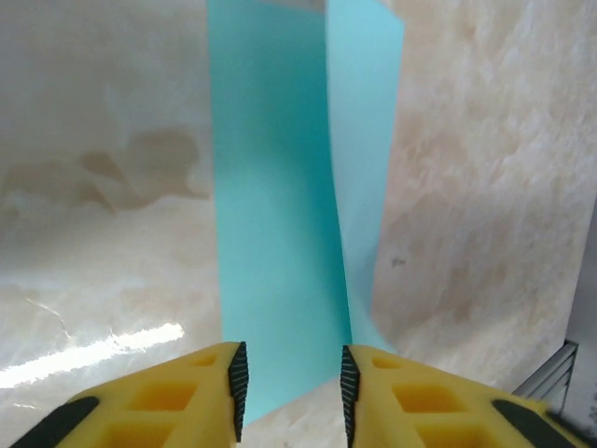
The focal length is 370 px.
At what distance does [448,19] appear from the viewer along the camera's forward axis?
215 mm

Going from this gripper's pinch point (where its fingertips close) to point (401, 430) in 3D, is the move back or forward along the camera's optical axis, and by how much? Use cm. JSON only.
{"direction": "back", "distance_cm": 3.8}

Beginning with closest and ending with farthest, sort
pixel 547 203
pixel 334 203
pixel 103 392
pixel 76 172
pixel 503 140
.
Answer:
pixel 103 392 → pixel 76 172 → pixel 334 203 → pixel 503 140 → pixel 547 203

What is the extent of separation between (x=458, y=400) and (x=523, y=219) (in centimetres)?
35.0

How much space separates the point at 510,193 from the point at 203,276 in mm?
289

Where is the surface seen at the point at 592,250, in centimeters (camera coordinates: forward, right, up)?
(55.6, 46.1, -3.6)

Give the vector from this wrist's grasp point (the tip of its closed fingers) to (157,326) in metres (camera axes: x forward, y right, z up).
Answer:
(0.048, -0.053, -0.004)

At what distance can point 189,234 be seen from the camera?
14.3cm

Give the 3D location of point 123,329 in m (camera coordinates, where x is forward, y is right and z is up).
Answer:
(0.134, -0.062, -0.037)

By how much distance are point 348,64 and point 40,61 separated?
0.412 ft

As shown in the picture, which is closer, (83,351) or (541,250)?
(83,351)

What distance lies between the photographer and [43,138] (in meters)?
0.108

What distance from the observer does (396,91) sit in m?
0.200

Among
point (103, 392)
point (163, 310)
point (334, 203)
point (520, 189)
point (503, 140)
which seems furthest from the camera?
point (520, 189)

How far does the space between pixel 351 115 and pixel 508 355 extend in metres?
0.368

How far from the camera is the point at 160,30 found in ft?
0.399

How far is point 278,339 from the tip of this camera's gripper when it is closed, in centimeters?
9.3

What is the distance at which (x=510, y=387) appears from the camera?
1.425 feet

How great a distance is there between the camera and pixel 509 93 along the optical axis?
28.1 centimetres

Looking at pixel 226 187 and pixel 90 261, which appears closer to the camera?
pixel 90 261

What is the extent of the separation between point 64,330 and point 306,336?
4.48 inches

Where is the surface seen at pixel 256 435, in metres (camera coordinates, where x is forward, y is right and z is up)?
(0.188, -0.018, -0.107)

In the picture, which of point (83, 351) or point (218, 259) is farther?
point (218, 259)

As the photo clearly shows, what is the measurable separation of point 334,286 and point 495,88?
0.195m

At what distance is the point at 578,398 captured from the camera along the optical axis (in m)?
0.604

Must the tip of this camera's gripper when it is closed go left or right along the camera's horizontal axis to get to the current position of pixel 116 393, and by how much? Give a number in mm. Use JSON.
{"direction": "left", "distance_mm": 33}

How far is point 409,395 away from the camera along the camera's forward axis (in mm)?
72
